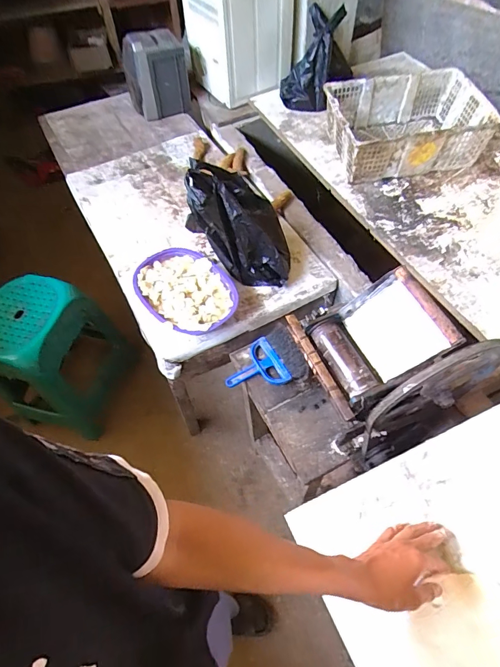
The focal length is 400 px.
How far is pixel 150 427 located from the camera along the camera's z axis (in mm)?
1559

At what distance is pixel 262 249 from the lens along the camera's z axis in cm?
106.9

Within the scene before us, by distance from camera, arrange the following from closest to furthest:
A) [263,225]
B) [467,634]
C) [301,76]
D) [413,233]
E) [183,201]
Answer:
[467,634] → [263,225] → [413,233] → [183,201] → [301,76]

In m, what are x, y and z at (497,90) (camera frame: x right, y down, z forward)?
(0.933, -0.916, 1.519)

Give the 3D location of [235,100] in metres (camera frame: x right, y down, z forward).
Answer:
(-0.062, -0.984, 1.702)

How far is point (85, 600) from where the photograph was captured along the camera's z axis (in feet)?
0.872

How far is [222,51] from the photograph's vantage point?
59.79 inches

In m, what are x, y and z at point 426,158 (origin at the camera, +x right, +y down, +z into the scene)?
(0.566, -0.559, 1.289)

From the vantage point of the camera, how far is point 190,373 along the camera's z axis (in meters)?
1.138

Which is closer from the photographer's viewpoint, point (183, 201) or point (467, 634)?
point (467, 634)

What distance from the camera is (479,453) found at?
626 mm

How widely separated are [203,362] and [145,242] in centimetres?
44.0

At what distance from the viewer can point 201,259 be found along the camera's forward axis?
1.111 meters

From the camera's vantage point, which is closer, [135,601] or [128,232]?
[135,601]

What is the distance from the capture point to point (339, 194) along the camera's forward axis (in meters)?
1.306

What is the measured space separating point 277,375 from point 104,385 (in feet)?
3.105

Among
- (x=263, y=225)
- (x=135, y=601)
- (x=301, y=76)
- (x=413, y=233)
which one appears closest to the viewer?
(x=135, y=601)

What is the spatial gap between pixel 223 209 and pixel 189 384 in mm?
767

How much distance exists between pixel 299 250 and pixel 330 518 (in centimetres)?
81.4

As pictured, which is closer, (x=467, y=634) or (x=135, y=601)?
(x=135, y=601)

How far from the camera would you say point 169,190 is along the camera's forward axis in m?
1.392

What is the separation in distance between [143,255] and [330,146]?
771 millimetres

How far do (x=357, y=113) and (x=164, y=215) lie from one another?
79.1 centimetres
